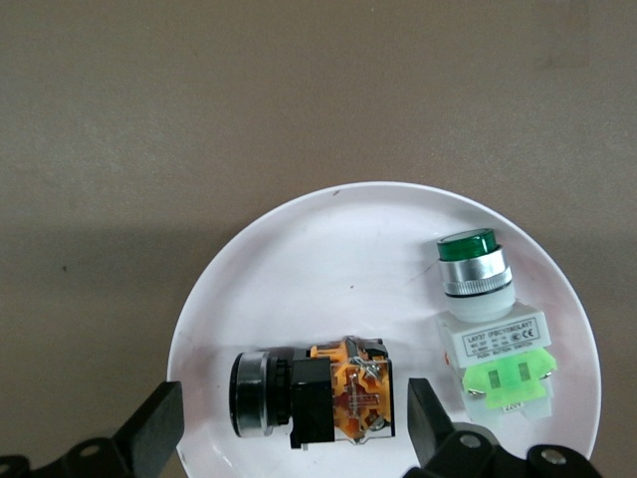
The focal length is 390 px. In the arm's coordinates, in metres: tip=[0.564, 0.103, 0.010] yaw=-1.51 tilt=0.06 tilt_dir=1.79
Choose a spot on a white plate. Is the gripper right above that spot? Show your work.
White plate: at (336, 263)
Where the gripper would land: (297, 389)
Gap right in the picture: about 0.017 m
Gap up in the picture: about 0.051 m
Picture right, in the arm's axes = (cos(yaw), sin(yaw)) = (cos(-1.51), sin(-1.51)) = (0.061, -0.998)
Picture up, in the arm's axes = (-sin(yaw), cos(yaw)) = (0.998, 0.061)
Move = gap right * picture right + gap up * picture up = 0.017 * (0.061, -0.998) + 0.051 * (0.998, 0.061) = (0.052, -0.014) m
Target = tip + move = (0.564, 0.103) + (0.052, -0.014) = (0.616, 0.089) m
Length of the move = sqrt(0.052^2 + (-0.014)^2) = 0.054 m
Lined up (within 0.02 m)? 0.054 >= 0.02, so no
